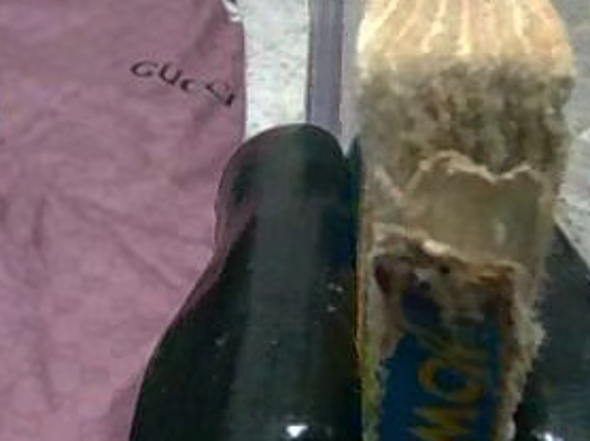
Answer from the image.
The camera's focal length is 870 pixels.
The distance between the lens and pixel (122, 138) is 64.9 centimetres.
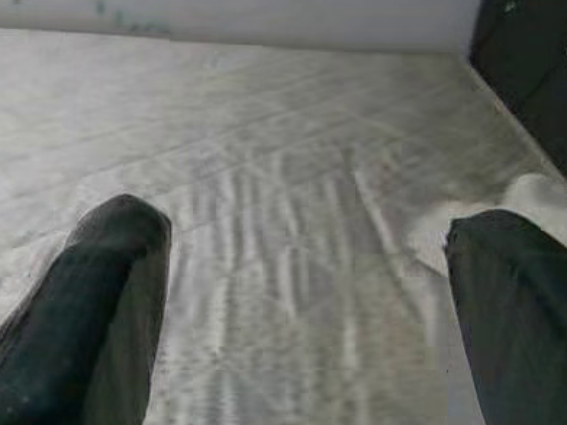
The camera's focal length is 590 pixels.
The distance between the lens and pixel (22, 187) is 79.8 centimetres.
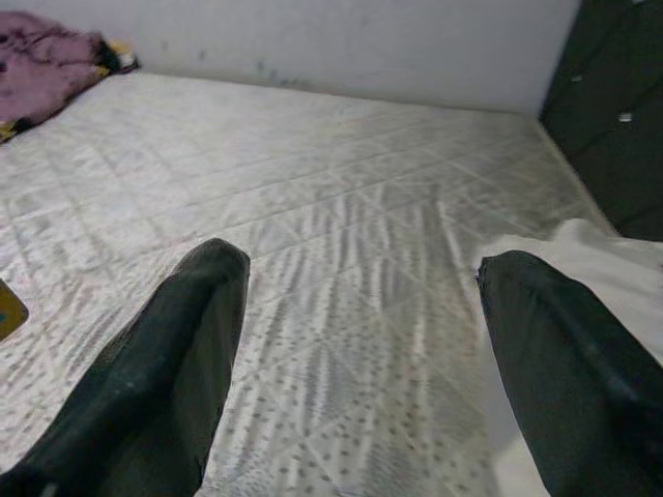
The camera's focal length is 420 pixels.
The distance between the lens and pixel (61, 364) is 50.8 centimetres.
